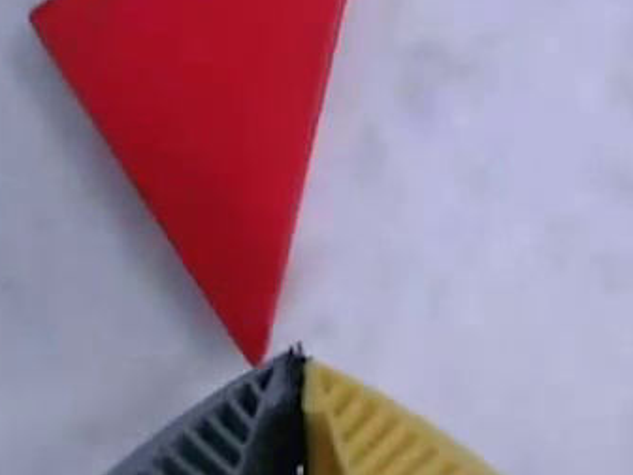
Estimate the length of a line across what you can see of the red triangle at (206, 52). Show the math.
Real size ≈ 5.0 cm
Edges: (31, 13), (328, 80)
Apparent size = √((328 - 31)² + (80 - 13)²) = 304 px
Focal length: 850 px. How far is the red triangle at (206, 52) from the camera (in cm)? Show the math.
Depth = focal length × real size / apparent size = 850 × 5.0 / 304 = 14.0 cm
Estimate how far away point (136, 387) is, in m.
0.145
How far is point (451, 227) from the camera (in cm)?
14.3
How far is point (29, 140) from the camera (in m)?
0.144
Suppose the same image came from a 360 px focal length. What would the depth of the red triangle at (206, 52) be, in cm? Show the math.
Depth = focal length × real size / apparent size = 360 × 5.0 / 304 = 5.9 cm
